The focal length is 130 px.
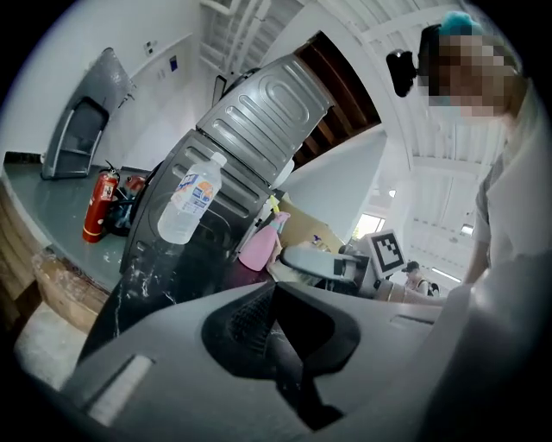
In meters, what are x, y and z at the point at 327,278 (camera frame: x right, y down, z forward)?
(0.063, 0.073, 0.146)

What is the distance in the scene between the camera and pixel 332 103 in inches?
29.22

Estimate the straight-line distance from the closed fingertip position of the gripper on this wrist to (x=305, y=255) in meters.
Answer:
0.05

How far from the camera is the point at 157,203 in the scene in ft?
1.52

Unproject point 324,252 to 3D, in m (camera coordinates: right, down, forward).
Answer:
(0.061, 0.042, 0.155)

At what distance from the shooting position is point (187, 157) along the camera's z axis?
482 millimetres

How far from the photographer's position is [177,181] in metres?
0.49

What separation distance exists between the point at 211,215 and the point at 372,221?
9.406ft

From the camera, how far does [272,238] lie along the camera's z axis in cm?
40.5

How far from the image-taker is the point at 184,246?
0.802 feet

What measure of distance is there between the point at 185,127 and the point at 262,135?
291.9 centimetres

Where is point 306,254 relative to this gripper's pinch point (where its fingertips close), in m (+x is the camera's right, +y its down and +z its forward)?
(0.030, -0.010, 0.045)

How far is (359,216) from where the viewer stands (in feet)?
3.80

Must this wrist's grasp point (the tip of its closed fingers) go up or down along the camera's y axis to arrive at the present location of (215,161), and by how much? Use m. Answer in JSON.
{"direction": "up", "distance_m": 0.175}

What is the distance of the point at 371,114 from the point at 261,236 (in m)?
2.12

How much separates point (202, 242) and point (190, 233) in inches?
3.33

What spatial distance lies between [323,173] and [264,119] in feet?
4.76

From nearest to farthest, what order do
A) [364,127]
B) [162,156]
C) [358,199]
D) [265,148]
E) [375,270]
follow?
[375,270]
[265,148]
[358,199]
[364,127]
[162,156]

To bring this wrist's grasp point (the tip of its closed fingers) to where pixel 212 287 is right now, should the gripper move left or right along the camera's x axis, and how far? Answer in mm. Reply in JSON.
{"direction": "left", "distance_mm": 116}

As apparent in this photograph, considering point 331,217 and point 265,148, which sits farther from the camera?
point 331,217

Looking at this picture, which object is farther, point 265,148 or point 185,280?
point 265,148

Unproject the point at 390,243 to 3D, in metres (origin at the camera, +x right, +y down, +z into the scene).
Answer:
(0.172, 0.037, 0.157)

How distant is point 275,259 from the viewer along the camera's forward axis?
1.393 feet

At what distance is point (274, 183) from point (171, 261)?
26.27 inches

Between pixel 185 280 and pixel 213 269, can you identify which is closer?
pixel 185 280

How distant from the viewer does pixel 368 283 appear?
137mm

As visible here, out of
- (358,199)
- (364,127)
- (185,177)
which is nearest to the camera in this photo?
(185,177)
